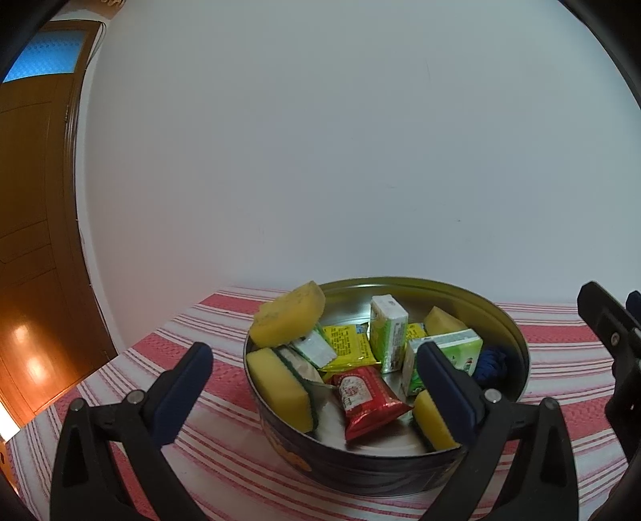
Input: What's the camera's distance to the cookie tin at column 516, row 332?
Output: 16.1 centimetres.
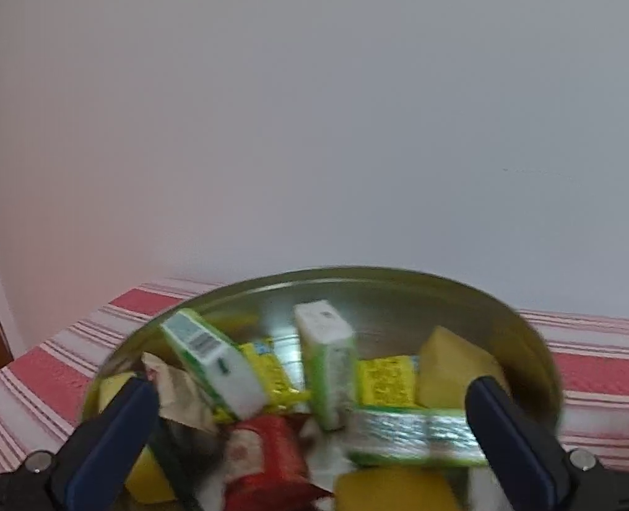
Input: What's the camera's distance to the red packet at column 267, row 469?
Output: 16.9 centimetres.
